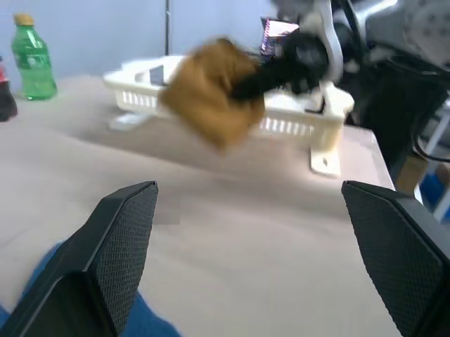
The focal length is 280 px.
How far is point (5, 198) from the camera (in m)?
0.316
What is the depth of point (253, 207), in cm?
33.5
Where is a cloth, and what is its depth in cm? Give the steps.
Position in the image: (195, 95)
Edge pixels: (184, 62), (257, 123)
Apparent size = √((257 - 184)² + (123 - 62)²) = 95 px
Actual size ≈ 8.8 cm
Depth = focal length × actual size / apparent size = 280 × 8.8 / 95 = 25.9 cm
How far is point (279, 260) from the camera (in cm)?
26.4
